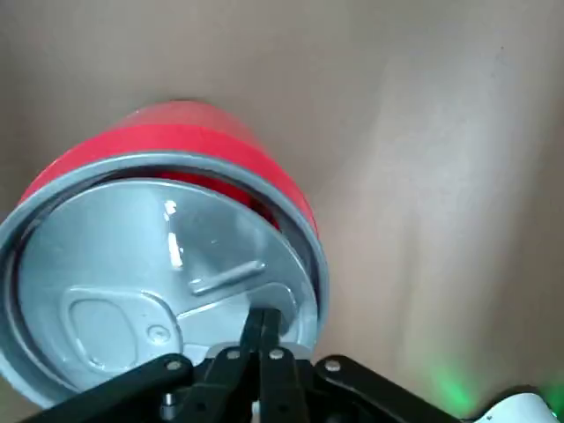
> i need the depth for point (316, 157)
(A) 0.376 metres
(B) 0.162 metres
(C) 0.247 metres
A
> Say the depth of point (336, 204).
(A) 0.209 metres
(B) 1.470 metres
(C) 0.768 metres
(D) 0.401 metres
D
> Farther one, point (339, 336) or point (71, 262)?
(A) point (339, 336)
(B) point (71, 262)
A
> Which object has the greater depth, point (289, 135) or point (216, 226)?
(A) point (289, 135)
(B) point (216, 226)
A
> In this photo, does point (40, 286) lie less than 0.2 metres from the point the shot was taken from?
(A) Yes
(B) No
A
